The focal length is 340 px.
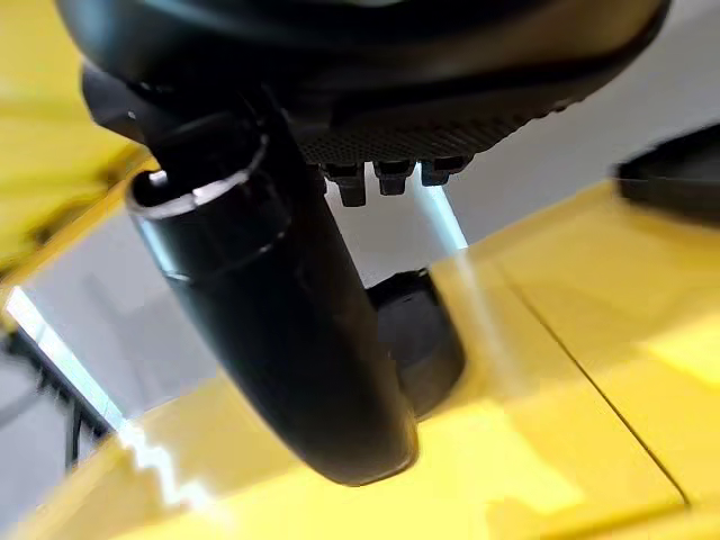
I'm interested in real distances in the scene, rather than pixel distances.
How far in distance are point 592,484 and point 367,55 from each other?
17.7 cm

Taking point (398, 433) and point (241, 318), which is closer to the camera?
point (241, 318)

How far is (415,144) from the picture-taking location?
6.7 centimetres

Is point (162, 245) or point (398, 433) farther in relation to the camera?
point (398, 433)

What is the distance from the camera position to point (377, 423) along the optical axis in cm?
6.7

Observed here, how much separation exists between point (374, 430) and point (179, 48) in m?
0.07

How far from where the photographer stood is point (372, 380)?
2.56 inches

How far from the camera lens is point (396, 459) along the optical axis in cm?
7.4

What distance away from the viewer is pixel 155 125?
4.9 cm

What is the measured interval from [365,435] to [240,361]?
0.03m

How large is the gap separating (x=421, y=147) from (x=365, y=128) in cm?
1.5

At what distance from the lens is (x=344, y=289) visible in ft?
0.20

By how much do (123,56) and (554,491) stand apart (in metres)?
0.20

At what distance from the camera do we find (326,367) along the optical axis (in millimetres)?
59

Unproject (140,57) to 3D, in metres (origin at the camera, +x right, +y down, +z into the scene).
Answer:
(-0.028, -0.029, 0.044)

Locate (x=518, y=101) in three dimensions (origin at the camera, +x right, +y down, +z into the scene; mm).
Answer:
(25, -28, 53)

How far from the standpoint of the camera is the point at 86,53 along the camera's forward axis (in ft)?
0.15

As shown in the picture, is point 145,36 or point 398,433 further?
point 398,433

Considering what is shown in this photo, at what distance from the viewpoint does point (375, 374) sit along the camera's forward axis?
0.215ft

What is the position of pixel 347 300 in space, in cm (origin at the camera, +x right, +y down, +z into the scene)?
(-0.2, 0.4, 6.1)

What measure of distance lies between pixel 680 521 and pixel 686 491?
0.01 metres
